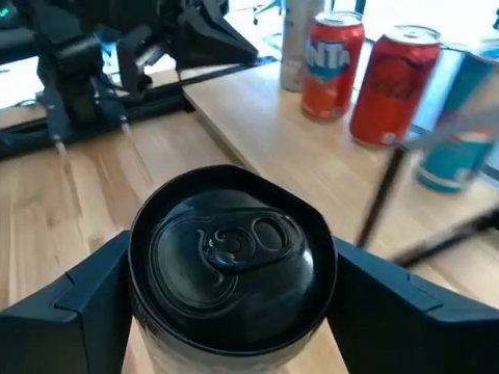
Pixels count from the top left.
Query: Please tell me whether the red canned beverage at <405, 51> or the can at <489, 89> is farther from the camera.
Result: The farther one is the red canned beverage.
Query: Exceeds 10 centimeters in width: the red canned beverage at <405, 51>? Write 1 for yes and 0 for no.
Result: 0
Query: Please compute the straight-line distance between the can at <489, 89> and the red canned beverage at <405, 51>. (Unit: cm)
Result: I get 8.3 centimeters.
